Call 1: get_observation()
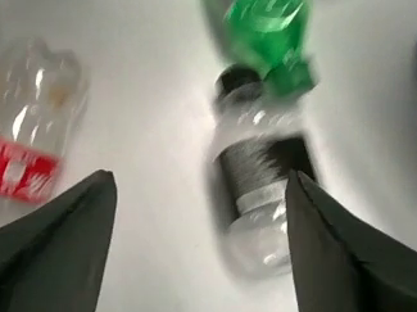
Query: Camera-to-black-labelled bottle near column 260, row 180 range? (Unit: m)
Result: ~0.294 m
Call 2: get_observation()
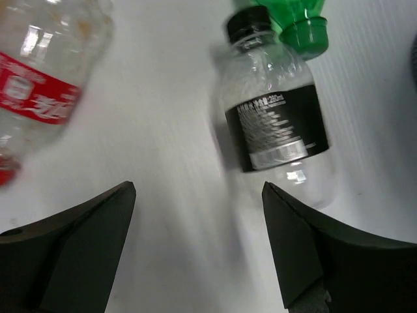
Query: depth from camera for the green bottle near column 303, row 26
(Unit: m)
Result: ~0.165 m
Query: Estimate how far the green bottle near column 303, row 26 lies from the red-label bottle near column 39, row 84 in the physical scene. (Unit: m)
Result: ~0.172 m
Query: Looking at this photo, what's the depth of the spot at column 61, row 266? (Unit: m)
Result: ~0.077 m
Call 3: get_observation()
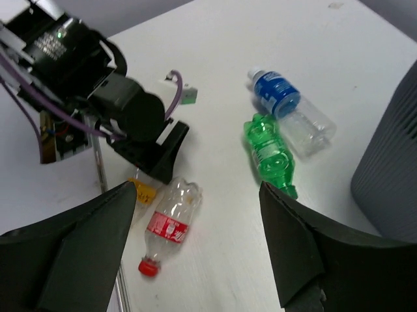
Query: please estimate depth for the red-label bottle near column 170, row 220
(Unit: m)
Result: ~0.390 m
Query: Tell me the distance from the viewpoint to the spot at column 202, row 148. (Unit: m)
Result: ~0.504 m
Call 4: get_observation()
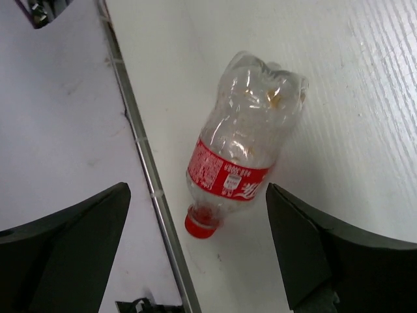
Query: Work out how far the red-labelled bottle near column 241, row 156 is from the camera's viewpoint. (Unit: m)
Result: ~0.176 m
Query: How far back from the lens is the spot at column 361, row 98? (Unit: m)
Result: ~0.180 m
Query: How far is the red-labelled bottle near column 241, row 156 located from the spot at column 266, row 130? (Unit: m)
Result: ~0.025 m
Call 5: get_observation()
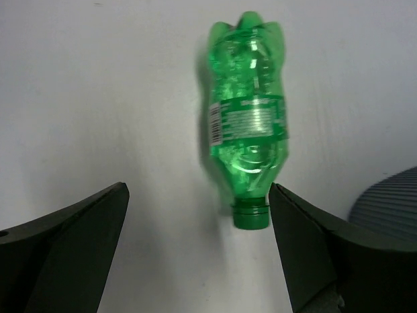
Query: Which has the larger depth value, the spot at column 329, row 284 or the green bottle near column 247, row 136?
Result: the green bottle near column 247, row 136
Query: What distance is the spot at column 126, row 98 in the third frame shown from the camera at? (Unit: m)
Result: ~0.259 m
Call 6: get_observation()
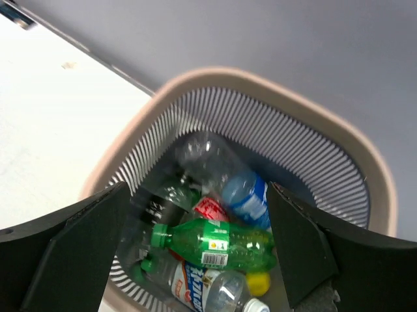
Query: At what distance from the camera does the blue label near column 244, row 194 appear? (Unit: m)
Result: ~0.339 m
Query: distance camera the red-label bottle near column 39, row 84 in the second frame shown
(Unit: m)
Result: ~0.157 m
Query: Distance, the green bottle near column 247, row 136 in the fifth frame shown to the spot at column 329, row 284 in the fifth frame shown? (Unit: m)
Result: ~0.118 m
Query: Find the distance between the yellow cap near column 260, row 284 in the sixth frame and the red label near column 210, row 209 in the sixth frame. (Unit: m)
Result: ~0.119 m
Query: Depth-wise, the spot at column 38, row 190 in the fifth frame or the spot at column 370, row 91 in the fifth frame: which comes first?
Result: the spot at column 38, row 190 in the fifth frame
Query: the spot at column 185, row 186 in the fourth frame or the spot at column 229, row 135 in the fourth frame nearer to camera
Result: the spot at column 229, row 135 in the fourth frame
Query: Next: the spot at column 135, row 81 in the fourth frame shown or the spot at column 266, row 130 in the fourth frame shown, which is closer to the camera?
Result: the spot at column 266, row 130 in the fourth frame shown
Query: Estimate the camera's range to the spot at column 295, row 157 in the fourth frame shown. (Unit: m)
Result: ~0.208 m
